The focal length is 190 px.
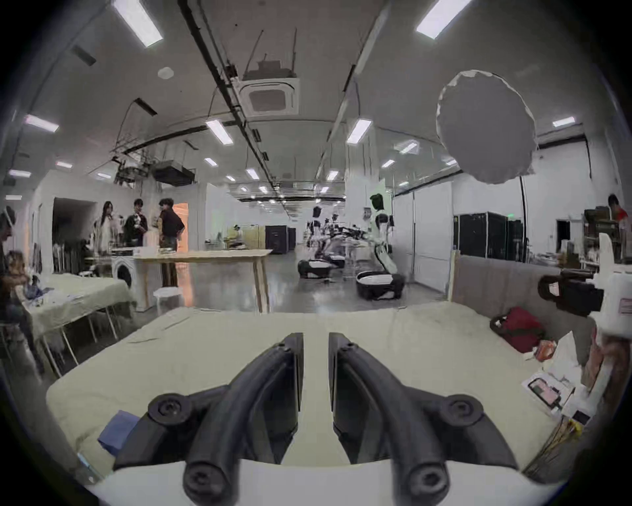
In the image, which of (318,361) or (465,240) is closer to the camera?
(318,361)

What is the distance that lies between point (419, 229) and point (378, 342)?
9.713 ft

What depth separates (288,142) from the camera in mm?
6965

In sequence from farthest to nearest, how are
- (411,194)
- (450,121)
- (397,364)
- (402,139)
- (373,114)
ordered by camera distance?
(402,139)
(373,114)
(411,194)
(450,121)
(397,364)

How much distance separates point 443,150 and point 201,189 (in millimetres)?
10079

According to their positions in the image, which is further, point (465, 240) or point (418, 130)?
point (418, 130)

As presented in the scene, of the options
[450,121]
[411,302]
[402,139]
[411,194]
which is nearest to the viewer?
[450,121]

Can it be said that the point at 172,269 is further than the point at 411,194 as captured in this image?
No

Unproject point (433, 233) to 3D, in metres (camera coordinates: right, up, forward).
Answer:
(1.936, 0.330, 2.699)

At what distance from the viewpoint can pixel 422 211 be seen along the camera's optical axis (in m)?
2.94

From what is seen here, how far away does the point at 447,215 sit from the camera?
7.678 ft

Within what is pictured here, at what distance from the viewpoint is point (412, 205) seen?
10.641 feet

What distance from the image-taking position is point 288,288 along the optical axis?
11.102ft

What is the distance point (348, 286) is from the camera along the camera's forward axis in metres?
3.33

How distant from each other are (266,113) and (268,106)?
0.699ft

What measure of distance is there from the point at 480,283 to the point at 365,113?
618.8cm

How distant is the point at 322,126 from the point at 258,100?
409.2cm

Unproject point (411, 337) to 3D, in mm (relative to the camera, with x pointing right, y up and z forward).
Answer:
(445, -392, 748)

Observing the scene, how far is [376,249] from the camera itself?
2639 millimetres

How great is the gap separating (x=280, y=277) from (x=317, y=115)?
525.7 centimetres

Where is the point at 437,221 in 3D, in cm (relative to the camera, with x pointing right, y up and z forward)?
(195.2, 51.7, 257.9)

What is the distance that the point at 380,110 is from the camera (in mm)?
4558

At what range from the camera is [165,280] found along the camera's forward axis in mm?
2274
